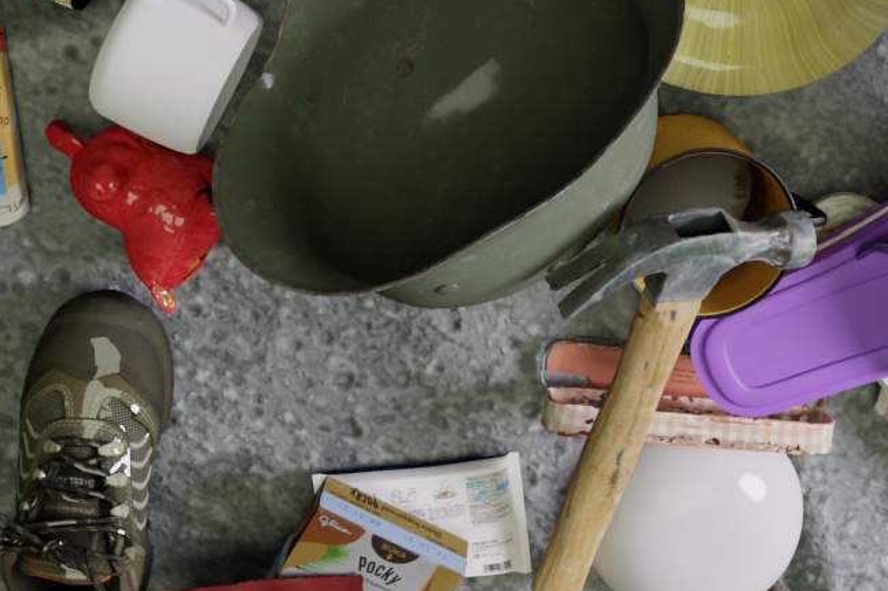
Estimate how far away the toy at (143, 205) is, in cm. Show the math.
Opposite edges: (54, 120), (182, 284)
True span ≈ 12.4 cm
Span in pixels = √((182 - 54)² + (284 - 120)²) = 208 px
Focal length ≈ 1260 px
Distance = focal length · true span / span in pixels = 1260 · 12.4 / 208 = 75.1 cm
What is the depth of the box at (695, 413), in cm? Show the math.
Opposite edges: (542, 384), (823, 406)
True span ≈ 17.7 cm
Span in pixels = √((823 - 542)² + (406 - 384)²) = 282 px
Distance = focal length · true span / span in pixels = 1260 · 17.7 / 282 = 79.1 cm
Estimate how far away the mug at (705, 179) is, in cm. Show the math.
Opposite edges: (648, 165), (779, 279)
True span ≈ 10.2 cm
Span in pixels = √((779 - 648)² + (279 - 165)²) = 174 px
Distance = focal length · true span / span in pixels = 1260 · 10.2 / 174 = 73.9 cm
